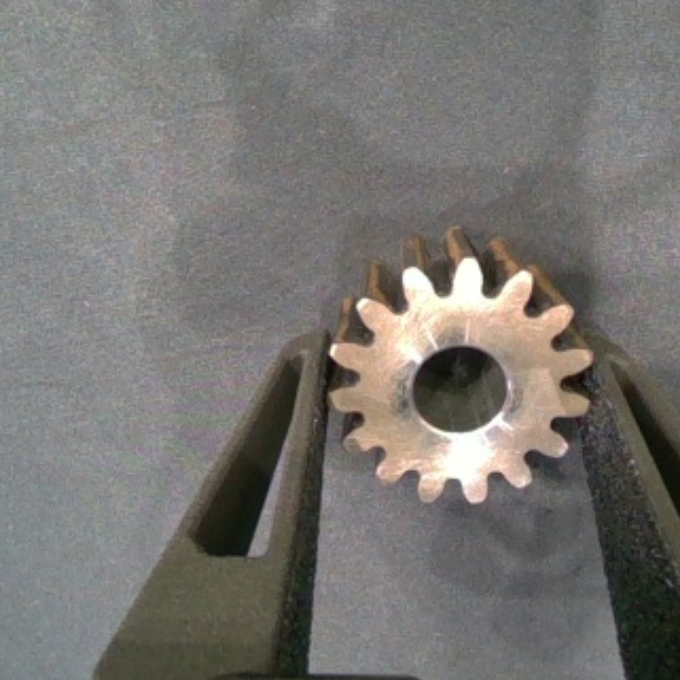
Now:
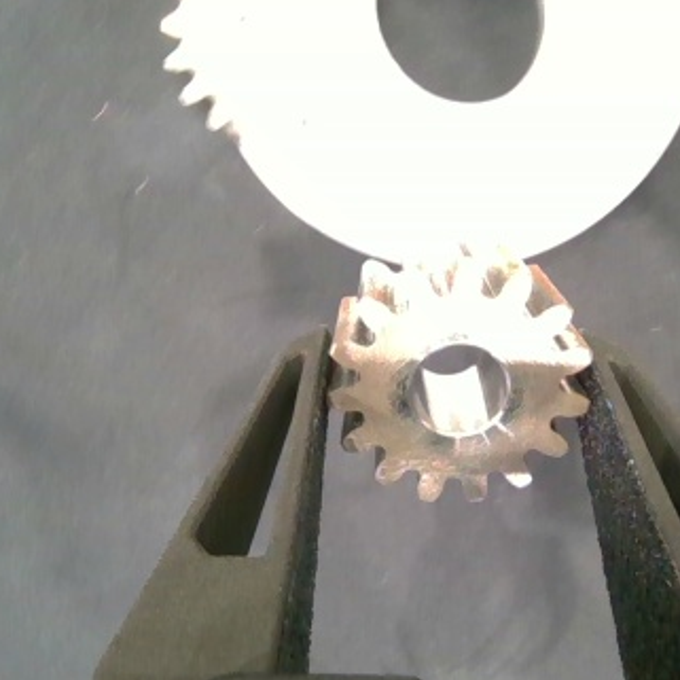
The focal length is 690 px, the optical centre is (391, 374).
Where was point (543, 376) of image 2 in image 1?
moved
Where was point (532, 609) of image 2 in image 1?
out of view
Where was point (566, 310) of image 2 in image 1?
moved
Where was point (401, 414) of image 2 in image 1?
moved
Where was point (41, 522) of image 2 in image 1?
[182, 212]
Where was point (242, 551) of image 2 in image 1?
on the gripper
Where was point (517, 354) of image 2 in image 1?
moved
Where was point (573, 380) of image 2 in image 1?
on the gripper
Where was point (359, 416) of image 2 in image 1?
on the gripper
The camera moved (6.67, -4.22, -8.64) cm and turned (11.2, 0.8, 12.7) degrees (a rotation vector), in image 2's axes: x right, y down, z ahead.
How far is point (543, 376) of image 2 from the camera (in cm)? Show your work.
In image 1: it moved, so can't triangulate
Depth by eye ~ 10.7 cm
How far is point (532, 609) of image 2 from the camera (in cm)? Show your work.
In image 1: out of view, so can't triangulate
Depth by eye ~ 23.5 cm
